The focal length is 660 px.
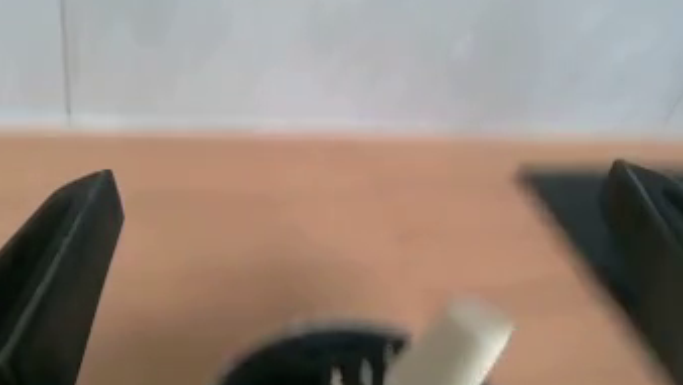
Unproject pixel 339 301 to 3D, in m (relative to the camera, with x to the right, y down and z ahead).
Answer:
(-0.003, 0.101, 0.600)

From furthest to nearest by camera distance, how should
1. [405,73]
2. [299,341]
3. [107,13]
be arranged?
[405,73], [107,13], [299,341]

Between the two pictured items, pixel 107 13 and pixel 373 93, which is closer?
pixel 107 13

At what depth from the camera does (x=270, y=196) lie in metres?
0.68

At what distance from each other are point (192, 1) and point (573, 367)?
0.51 meters

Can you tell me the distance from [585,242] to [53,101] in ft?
1.94

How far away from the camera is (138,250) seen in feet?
1.88

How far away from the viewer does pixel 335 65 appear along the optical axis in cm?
75.6

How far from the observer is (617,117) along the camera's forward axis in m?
0.86

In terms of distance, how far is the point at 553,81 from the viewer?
0.84m

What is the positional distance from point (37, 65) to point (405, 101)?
1.389 feet

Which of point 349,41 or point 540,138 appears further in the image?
point 540,138

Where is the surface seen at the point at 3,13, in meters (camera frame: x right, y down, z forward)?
(-0.327, -0.173, 0.616)

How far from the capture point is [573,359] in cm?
58.8

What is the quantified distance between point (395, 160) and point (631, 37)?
29.9 cm

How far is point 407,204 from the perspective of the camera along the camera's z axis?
73.3 cm

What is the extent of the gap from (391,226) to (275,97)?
209 millimetres

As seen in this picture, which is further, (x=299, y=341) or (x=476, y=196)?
(x=476, y=196)

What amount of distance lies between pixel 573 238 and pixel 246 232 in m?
0.35

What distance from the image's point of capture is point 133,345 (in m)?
0.49

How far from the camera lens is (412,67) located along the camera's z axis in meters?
0.78

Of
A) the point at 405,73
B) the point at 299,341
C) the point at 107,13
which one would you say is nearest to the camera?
the point at 299,341

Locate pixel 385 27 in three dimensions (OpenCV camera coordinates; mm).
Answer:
(48, -183, 732)
